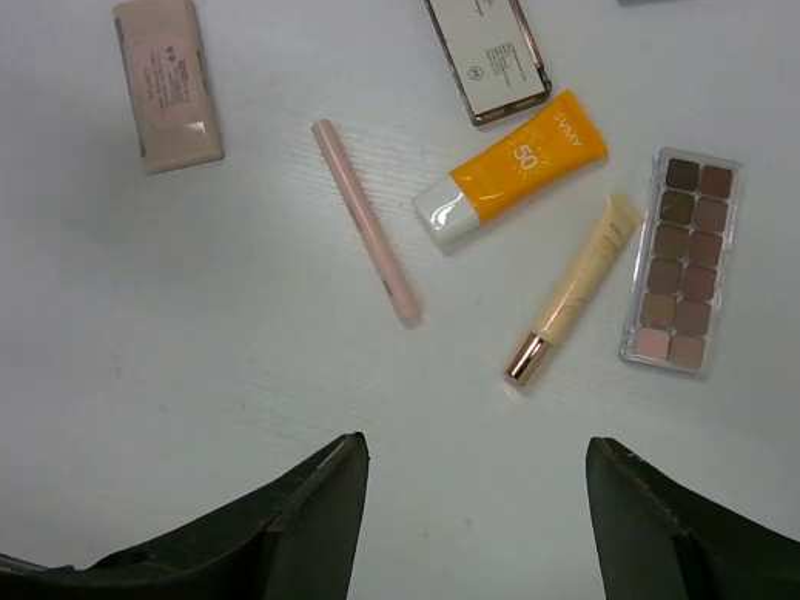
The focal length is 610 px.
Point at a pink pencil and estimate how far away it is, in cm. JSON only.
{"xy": [389, 267], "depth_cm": 35.3}
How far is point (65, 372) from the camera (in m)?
0.35
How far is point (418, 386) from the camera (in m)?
0.35
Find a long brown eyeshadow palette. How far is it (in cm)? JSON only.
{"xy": [686, 235], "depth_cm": 35.7}
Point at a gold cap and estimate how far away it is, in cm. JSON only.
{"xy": [529, 358], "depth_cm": 34.4}
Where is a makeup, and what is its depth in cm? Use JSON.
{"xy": [159, 34], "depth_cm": 35.8}
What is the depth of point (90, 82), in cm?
36.3
